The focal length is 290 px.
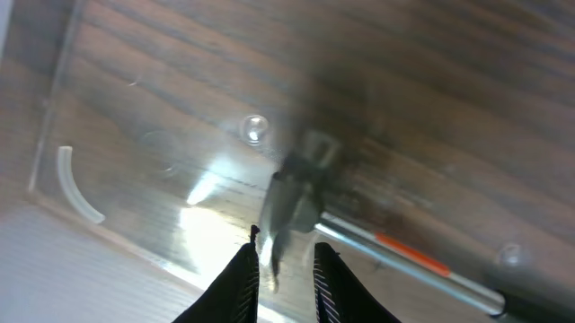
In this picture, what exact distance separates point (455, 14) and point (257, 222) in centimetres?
11.1

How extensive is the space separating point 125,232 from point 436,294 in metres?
0.144

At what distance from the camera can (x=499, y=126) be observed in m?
0.109

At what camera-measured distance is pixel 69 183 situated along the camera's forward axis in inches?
5.29

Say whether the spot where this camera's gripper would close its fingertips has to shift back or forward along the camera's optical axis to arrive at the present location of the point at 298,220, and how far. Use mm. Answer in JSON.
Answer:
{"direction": "forward", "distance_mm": 28}

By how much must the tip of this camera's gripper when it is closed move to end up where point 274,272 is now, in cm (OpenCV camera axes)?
(-0.4, 1.5, 3.6)

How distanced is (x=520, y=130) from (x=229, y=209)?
12.0 cm

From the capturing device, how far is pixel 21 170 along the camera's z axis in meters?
0.137

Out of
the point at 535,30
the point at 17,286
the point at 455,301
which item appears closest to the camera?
the point at 535,30

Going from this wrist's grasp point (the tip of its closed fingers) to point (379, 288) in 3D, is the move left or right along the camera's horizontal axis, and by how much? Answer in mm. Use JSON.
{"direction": "right", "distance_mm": 42}

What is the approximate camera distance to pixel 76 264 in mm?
146

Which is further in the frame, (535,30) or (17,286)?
(17,286)

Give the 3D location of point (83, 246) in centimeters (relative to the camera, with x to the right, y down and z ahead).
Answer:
(-10.0, 4.3, 14.3)

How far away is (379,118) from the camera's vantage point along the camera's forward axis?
113mm

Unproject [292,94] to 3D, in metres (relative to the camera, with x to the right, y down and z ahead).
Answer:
(0.003, -0.026, 0.114)

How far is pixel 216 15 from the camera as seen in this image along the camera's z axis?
111mm

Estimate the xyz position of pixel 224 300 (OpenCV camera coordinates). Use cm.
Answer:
(-1.3, 2.9, 6.0)

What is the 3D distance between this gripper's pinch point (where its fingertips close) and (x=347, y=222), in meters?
0.039

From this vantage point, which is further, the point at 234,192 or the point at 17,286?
the point at 17,286

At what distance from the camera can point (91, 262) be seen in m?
0.145

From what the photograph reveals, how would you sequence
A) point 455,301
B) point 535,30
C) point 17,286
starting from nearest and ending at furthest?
point 535,30
point 455,301
point 17,286

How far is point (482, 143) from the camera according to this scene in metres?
0.111

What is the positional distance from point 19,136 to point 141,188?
2.50 inches

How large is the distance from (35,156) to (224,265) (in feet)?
0.335

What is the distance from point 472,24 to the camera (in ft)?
0.339

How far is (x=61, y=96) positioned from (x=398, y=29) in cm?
14.3
